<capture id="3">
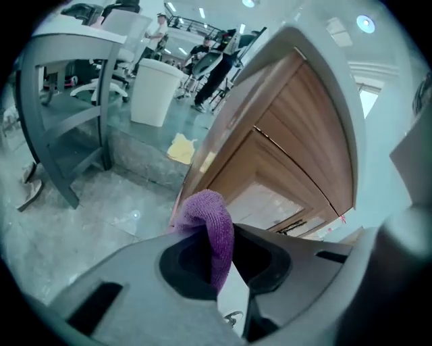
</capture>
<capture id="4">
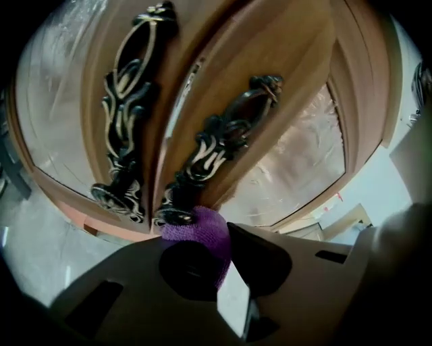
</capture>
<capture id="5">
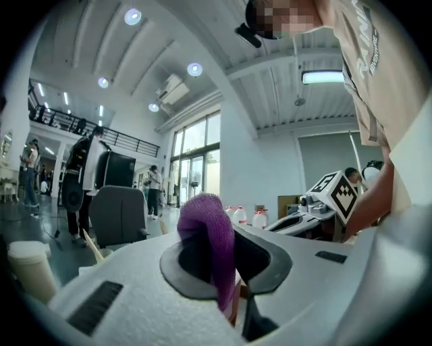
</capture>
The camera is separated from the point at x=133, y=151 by 4.623 metres.
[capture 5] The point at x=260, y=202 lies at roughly 2.620 metres from the camera.
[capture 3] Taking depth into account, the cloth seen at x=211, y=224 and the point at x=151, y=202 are 0.695 metres apart.
